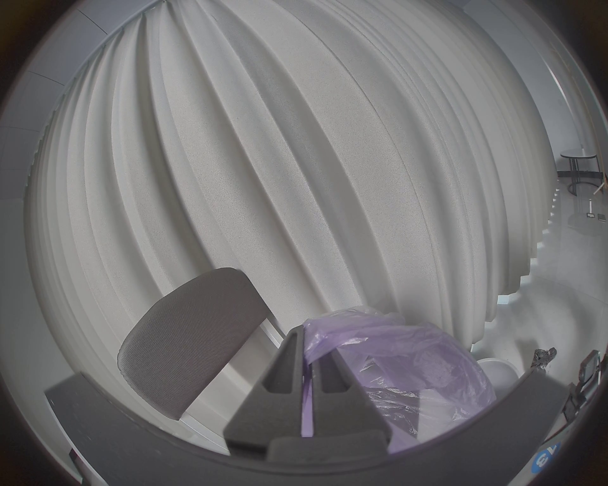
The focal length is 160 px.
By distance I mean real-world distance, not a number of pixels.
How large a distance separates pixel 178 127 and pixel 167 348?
1.787 feet

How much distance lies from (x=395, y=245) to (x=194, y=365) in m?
0.562

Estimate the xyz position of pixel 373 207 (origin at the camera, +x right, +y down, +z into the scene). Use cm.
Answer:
(18.3, -9.5, 40.7)

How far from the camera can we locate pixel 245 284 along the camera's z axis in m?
0.437

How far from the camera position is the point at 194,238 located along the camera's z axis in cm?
43.3

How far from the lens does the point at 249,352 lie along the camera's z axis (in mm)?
448

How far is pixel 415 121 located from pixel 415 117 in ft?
0.035

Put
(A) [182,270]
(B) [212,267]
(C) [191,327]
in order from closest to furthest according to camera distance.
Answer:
(C) [191,327] < (A) [182,270] < (B) [212,267]

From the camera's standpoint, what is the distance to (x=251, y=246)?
407 mm

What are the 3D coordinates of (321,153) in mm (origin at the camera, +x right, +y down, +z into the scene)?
(41, -213, 353)

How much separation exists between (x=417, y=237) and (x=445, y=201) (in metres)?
0.139

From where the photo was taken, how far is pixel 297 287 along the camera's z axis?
0.445m

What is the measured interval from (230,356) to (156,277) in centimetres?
29.4

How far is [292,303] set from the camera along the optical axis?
443 millimetres

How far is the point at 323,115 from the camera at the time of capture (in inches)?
14.22

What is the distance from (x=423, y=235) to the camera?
0.354 meters

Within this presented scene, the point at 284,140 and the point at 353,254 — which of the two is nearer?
the point at 284,140

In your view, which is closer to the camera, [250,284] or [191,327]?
[191,327]

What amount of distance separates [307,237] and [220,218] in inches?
8.89

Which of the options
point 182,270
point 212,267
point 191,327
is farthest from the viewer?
point 212,267

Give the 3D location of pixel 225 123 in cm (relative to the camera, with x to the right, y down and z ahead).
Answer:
(-22.7, -35.2, 38.1)

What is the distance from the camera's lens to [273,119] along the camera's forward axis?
0.950 feet

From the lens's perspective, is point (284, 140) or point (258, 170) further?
point (258, 170)
